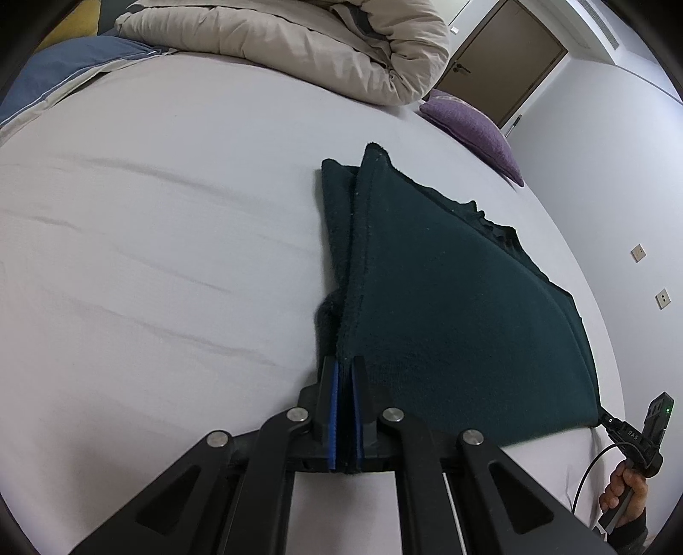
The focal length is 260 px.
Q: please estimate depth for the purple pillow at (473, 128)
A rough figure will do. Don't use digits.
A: Five hundred ninety-six millimetres
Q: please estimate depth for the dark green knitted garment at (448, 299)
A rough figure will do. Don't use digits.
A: One hundred seventy-three millimetres
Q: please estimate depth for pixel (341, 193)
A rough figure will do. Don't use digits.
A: One hundred eighty-four millimetres
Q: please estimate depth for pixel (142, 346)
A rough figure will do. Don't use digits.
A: Eighty-eight millimetres
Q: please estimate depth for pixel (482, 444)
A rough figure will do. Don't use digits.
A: Sixty millimetres
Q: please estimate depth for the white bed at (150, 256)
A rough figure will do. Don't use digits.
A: One hundred nine millimetres
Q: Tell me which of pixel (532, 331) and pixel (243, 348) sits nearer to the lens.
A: Pixel (243, 348)
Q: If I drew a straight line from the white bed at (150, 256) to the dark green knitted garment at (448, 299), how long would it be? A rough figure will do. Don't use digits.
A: One hundred eighty-seven millimetres
